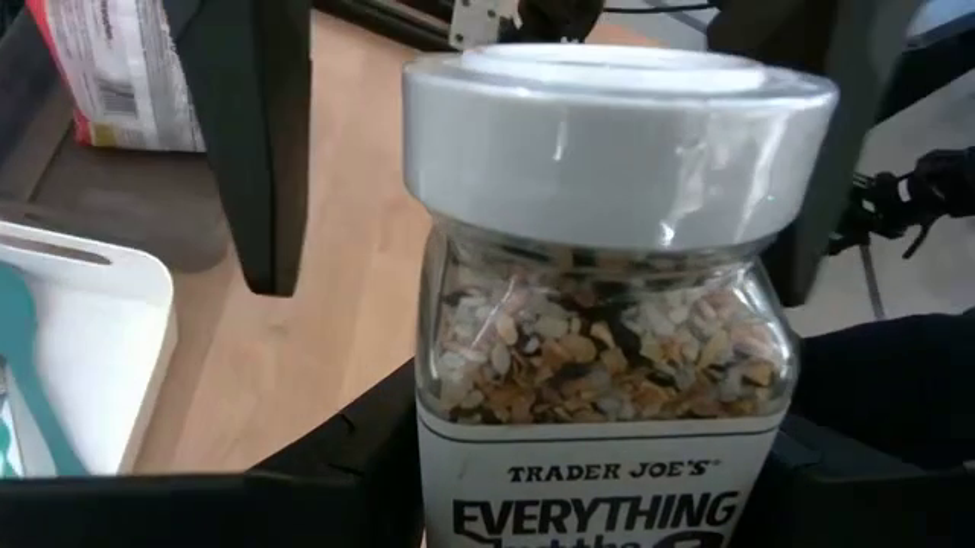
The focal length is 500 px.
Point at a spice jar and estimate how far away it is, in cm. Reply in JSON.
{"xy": [611, 160], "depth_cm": 4.5}
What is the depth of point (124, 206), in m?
0.342
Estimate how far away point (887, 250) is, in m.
2.291
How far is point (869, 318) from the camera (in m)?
2.042
